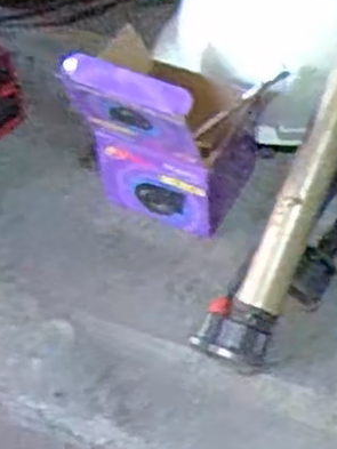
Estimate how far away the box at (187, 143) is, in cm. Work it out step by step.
Edge pixels: (59, 71), (256, 144)
Actual span: about 16.8 cm
Apparent span = sqrt((256 - 59)^2 + (144 - 71)^2) = 210 px
Focal length: about 860 px
Distance from the camera = focal length * actual span / apparent span = 860 * 16.8 / 210 = 68.8 cm
